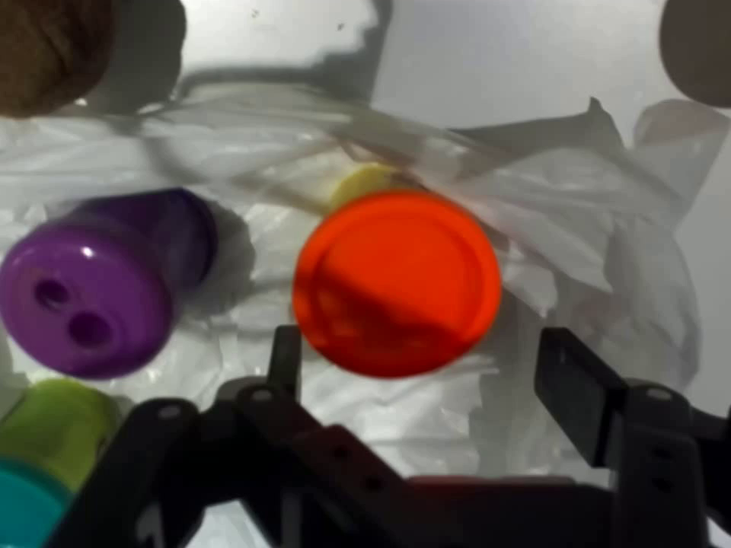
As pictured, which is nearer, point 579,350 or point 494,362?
point 579,350

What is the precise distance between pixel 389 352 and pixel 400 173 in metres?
0.046

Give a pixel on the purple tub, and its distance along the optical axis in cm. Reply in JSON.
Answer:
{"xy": [84, 300], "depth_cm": 13.4}

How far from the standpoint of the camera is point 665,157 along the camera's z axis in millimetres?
129

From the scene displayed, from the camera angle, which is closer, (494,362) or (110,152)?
(110,152)

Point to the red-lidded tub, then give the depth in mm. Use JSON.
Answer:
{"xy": [397, 284], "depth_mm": 138}

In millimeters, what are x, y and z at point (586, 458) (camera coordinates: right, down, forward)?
(53, 45, 140)

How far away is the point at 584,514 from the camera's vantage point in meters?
0.091

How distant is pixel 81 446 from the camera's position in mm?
190

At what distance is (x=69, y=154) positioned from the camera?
0.137 m

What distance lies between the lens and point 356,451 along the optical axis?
0.094 metres

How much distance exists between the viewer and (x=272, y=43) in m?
0.164

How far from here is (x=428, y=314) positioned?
141 millimetres

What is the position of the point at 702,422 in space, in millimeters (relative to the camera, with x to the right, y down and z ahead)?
(71, 32, 124)

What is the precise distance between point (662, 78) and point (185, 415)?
163 millimetres

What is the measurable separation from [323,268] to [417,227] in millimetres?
25

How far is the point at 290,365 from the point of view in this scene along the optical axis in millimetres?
136

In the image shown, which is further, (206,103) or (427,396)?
(427,396)

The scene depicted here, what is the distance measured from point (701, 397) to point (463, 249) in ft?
0.487
